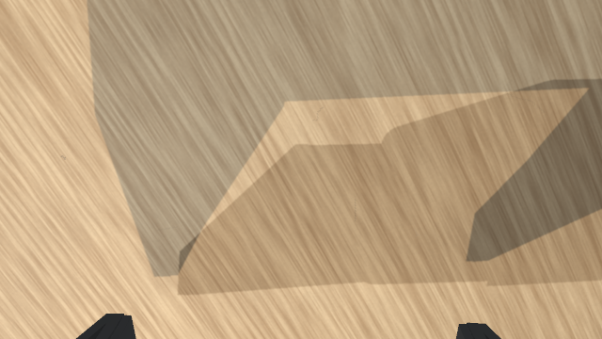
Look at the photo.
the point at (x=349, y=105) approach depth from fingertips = 1.3 in.
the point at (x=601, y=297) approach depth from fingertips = 1.1 in.
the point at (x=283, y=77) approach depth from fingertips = 1.3 in.
